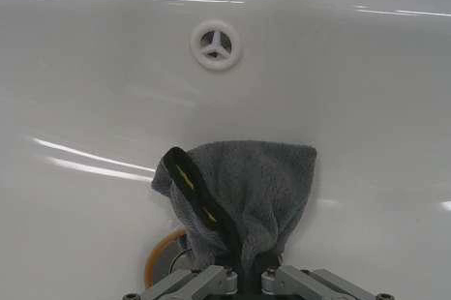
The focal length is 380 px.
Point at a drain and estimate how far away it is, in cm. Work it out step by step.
Pixel: (216, 46)
Edges: (215, 20), (215, 70)
Size in the image = 70 - 20 = 50 px
True size ≈ 2.7 cm
Depth = focal length * true size / size in the image = 380 * 2.7 / 50 = 20.5 cm
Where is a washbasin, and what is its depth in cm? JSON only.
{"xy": [386, 53], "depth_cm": 19.8}
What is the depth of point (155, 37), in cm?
21.8
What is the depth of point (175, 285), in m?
0.142
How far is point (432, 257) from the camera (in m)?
0.216
